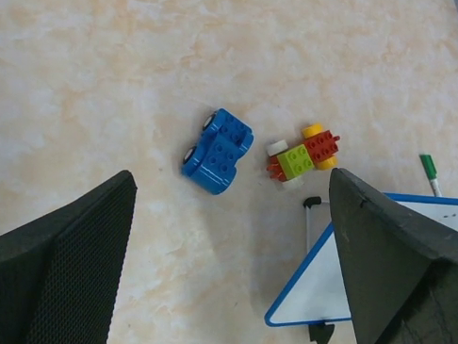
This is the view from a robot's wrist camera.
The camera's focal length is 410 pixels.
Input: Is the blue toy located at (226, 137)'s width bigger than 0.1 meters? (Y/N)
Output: N
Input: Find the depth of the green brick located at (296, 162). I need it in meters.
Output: 0.492 meters
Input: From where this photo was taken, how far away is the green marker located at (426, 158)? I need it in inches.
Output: 25.7 inches
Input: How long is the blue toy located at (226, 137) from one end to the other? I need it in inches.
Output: 3.7 inches
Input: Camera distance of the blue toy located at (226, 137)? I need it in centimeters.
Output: 48.7 centimeters
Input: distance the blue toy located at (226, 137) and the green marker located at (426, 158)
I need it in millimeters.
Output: 362 millimeters
